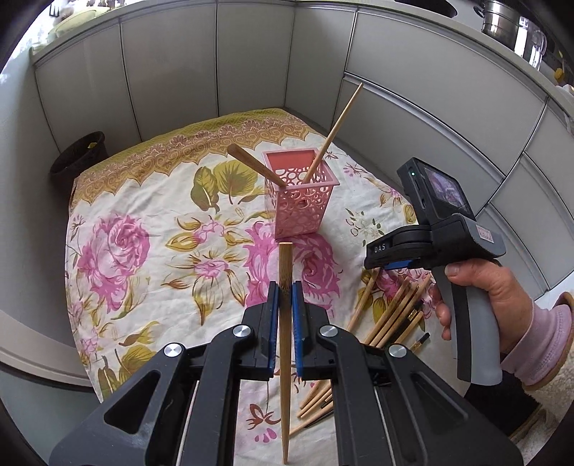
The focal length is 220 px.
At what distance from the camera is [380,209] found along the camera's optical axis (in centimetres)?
37.0

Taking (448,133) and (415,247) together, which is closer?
(415,247)

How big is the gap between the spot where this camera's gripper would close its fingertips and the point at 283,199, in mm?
142

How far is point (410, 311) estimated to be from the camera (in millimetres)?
257

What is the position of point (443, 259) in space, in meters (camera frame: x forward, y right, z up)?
(0.135, 0.117, -0.019)

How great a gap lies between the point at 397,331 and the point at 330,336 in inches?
8.85

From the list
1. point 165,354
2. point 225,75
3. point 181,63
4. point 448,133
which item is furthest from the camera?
point 225,75

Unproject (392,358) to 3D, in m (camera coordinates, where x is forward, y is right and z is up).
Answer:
(0.061, 0.036, -0.043)

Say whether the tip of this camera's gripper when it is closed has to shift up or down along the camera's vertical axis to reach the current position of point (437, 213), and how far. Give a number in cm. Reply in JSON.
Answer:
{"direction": "up", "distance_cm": 5.1}

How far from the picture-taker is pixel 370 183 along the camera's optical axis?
41.0cm

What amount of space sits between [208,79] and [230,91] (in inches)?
5.59

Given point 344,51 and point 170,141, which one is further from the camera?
point 344,51

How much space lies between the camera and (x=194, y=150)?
1.359 feet

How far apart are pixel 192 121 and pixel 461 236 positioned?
1.106m

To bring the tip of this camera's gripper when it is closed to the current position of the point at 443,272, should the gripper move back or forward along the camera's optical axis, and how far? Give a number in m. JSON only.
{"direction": "forward", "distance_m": 0.024}

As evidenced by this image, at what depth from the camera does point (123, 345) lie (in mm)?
190

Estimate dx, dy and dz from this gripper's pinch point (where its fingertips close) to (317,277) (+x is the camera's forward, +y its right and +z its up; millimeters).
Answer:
(154, 40, -22)

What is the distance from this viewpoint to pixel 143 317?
0.722 feet

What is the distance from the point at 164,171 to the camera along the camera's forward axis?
0.373 metres

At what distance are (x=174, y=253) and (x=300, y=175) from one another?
0.209m

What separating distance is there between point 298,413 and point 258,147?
0.466 m

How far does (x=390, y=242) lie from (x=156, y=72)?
1.001 m

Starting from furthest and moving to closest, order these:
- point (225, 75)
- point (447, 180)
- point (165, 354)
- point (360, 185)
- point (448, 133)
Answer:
point (225, 75), point (448, 133), point (360, 185), point (447, 180), point (165, 354)

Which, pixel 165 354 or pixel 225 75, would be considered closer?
pixel 165 354

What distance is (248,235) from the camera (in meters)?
0.314

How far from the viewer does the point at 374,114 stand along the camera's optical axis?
722 millimetres

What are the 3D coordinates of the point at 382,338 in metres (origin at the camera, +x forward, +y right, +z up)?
(0.236, 0.119, -0.129)
